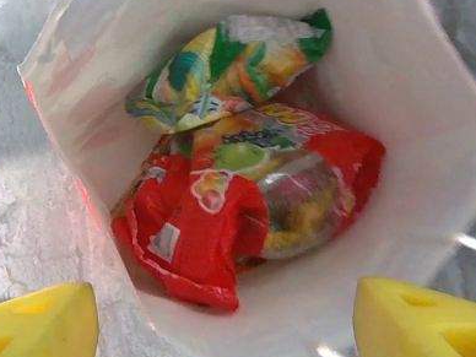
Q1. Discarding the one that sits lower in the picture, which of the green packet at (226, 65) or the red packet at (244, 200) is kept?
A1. The green packet

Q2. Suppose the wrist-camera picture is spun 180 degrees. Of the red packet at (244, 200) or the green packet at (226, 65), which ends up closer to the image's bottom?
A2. The green packet

